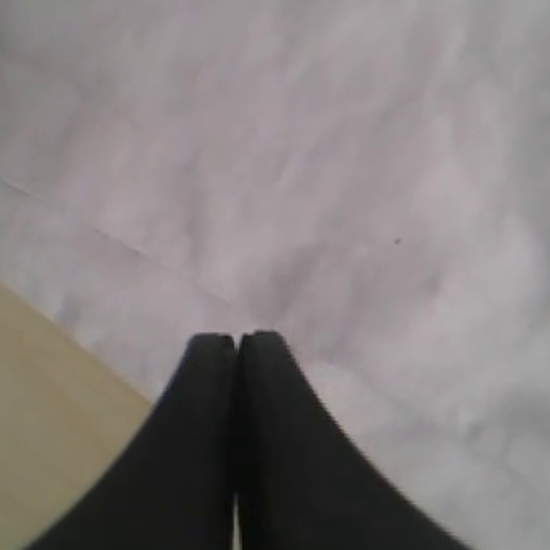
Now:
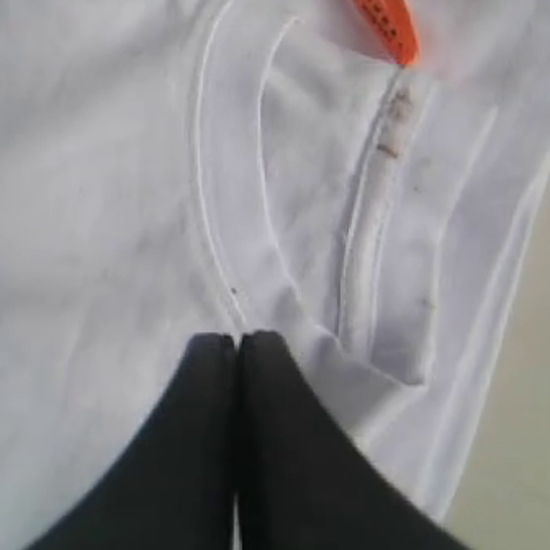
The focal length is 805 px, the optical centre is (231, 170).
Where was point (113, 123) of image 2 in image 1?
out of view
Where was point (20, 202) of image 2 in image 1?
out of view
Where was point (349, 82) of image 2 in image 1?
out of view
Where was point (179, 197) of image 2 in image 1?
out of view
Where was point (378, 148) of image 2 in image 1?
out of view
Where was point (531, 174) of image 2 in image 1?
out of view
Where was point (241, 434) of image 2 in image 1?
on the gripper
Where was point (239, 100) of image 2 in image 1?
out of view
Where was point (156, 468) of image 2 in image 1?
on the gripper
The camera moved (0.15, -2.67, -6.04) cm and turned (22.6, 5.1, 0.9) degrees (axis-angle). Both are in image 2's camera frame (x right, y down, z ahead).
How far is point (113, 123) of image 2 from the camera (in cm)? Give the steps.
Same point in image 1: out of view, so can't triangulate
Depth by eye ≈ 23.7 cm
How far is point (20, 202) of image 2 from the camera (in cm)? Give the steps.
Same point in image 1: out of view, so can't triangulate
Depth by eye ≈ 24.1 cm
